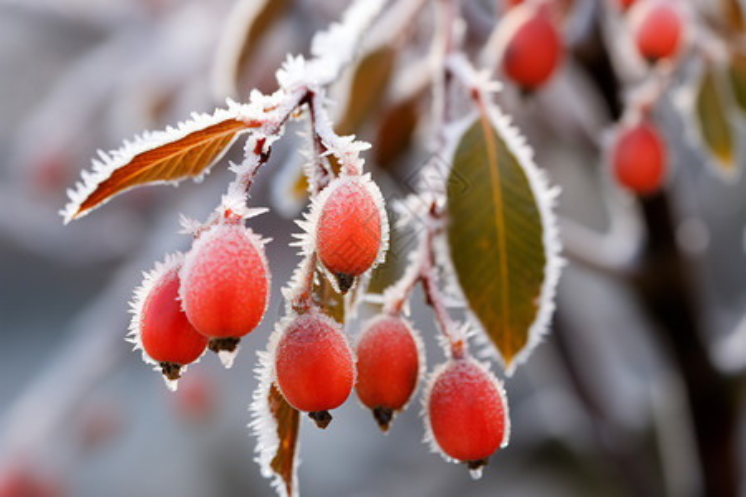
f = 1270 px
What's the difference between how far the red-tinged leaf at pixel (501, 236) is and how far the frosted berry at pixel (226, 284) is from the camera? 47 mm
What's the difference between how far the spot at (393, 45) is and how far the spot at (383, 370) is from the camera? 84 mm
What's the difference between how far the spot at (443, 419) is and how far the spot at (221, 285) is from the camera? 26 mm
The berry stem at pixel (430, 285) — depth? 208 mm
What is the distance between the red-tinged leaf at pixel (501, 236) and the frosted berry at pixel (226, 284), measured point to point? 63 mm
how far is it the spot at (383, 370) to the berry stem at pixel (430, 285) 19 mm
